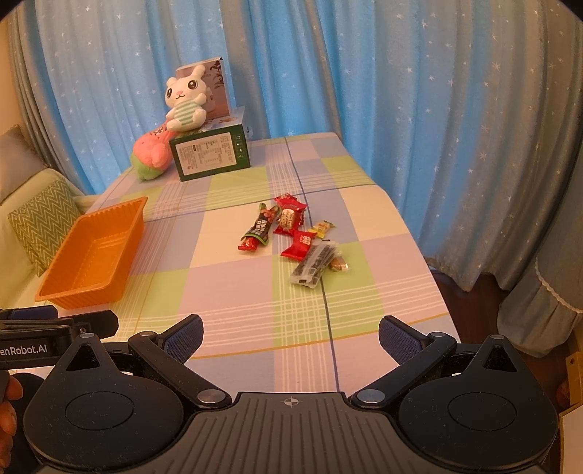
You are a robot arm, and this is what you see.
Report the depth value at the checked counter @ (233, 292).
410 mm

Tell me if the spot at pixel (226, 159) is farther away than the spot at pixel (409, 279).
yep

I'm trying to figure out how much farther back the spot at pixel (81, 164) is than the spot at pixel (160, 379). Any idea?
1144 mm

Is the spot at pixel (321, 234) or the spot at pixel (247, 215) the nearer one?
the spot at pixel (321, 234)

